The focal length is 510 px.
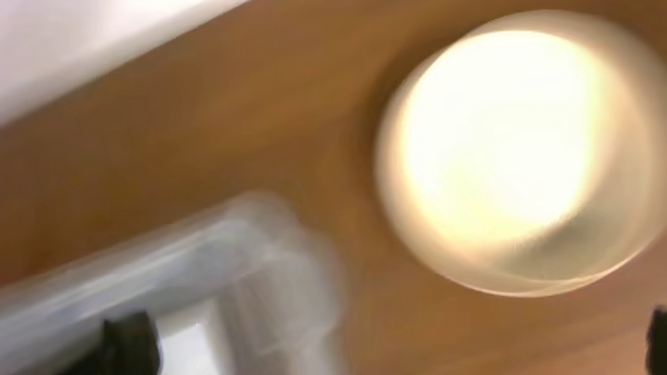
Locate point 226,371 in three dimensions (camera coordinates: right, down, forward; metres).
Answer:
(-0.091, 0.158, 0.460)

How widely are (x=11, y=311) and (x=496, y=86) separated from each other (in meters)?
0.509

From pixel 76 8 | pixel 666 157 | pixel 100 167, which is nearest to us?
pixel 666 157

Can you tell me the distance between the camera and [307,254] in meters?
0.450

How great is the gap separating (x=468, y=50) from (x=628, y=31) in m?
0.134

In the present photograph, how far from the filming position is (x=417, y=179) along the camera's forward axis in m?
0.428

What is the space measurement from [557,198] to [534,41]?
134 mm

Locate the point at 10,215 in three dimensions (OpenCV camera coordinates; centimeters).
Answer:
(-32.6, 2.7, 55.2)

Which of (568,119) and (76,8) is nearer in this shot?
(568,119)

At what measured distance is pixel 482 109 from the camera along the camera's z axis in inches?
16.35

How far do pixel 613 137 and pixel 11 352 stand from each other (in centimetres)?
58.2

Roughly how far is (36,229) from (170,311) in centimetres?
17.4

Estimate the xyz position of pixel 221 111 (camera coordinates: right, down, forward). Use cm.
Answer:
(-10.5, -7.3, 49.3)

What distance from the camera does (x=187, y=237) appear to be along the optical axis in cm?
48.6

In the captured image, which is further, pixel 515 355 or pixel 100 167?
pixel 100 167

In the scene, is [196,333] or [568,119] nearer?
[568,119]

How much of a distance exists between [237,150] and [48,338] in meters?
0.254

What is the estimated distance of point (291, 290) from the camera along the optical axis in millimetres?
450

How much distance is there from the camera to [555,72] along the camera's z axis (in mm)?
399

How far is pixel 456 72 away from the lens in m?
0.421

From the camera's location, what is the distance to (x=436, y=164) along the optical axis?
1.392 ft

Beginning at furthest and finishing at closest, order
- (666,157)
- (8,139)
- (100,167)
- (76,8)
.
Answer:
(8,139) → (100,167) → (76,8) → (666,157)

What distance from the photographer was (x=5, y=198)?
1.826 ft
